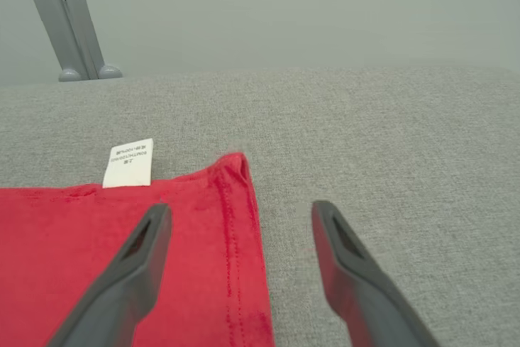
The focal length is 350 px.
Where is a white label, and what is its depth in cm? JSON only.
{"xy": [128, 160], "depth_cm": 20.1}
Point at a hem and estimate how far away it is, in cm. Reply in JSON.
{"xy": [239, 299], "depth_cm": 15.3}
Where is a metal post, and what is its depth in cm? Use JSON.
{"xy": [57, 2], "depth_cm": 51.5}
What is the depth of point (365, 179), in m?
0.209
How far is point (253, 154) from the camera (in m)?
0.225
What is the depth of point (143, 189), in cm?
19.4
